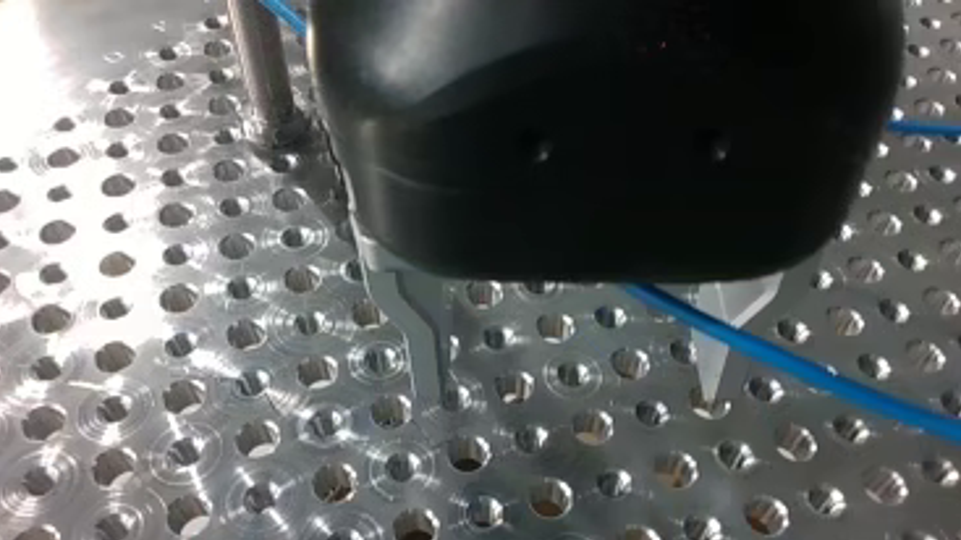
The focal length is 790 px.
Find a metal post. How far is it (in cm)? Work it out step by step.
Location: (276, 116)
Endpoints: (244, 76), (285, 68)
Span in the image = √((285 - 244)² + (76 - 68)²) = 42 px
Real span ≈ 1.1 cm
Distance = focal length × real span / span in the image = 790 × 1.1 / 42 = 20.7 cm
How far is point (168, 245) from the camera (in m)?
0.201
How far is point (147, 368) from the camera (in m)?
0.180
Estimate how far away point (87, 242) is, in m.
0.200
